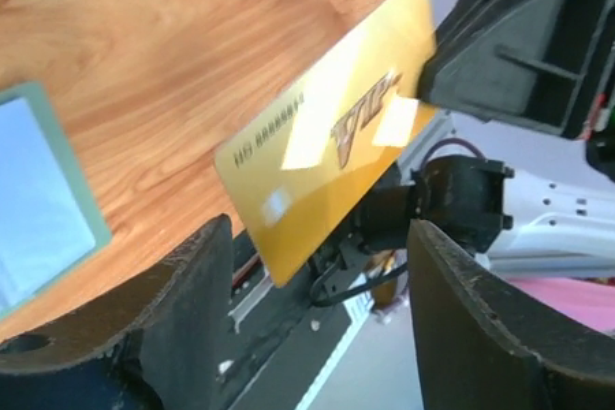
**Question:** From the tips of the fingers, how far forward along the approach axis is the yellowish-gold credit card seen at (320, 144)?
**Answer:** 2.2 centimeters.

